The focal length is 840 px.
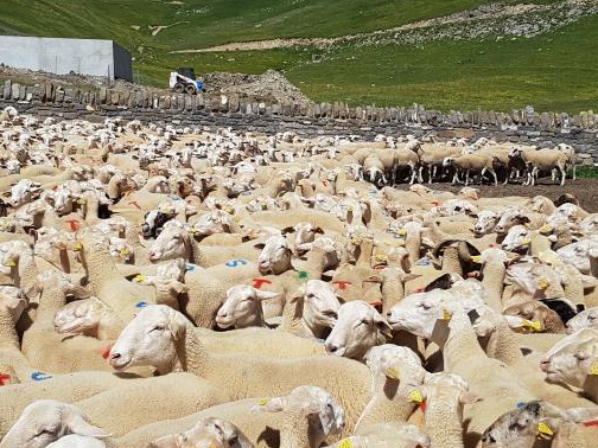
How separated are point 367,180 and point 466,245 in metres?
10.4

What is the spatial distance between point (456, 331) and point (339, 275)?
2.43 meters

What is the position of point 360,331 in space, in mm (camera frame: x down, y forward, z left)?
(785, 6156, -444)

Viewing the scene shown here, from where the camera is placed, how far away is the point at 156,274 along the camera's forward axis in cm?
784

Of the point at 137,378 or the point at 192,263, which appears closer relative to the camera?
the point at 137,378

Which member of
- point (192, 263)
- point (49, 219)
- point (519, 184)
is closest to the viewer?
point (192, 263)

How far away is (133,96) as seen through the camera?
89.1 feet

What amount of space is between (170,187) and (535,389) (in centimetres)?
932

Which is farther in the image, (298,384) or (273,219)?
(273,219)

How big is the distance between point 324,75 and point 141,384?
63.5m

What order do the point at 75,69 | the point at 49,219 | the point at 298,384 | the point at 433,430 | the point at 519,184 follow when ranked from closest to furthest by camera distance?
the point at 433,430, the point at 298,384, the point at 49,219, the point at 519,184, the point at 75,69

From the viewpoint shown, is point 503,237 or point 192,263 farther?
point 503,237

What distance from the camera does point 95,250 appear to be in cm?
824

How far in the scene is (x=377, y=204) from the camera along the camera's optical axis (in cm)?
1317

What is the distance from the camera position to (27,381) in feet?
19.7

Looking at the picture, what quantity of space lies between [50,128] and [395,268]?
51.9ft

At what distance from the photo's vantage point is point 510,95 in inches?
1907

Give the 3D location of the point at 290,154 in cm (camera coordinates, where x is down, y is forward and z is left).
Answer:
(-168, 2034, 22)

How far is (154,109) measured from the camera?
88.1 feet

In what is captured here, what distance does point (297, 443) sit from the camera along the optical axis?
4782mm

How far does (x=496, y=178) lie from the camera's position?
2330cm

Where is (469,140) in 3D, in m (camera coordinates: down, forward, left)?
(-2.63, 26.75, -5.35)

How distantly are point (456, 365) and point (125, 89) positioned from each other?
30941 millimetres
